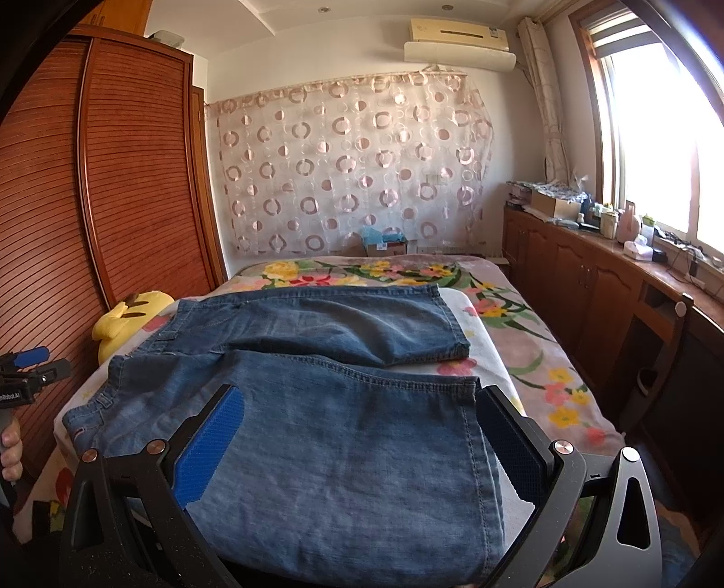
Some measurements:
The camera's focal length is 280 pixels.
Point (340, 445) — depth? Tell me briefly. The range from the camera to point (340, 445) is 21.9 centimetres.
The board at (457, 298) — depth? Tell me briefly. The range from the camera to the board at (457, 298) is 45.4 centimetres.
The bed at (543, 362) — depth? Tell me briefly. The range from the camera to the bed at (543, 362) is 65.0 centimetres.
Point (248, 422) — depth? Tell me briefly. The range from the camera to point (248, 422) is 23.4 centimetres.
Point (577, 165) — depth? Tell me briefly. The range from the camera to point (577, 165) is 127.7 centimetres.
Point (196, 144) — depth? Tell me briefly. The range from the camera to point (196, 144) is 114.6 centimetres.
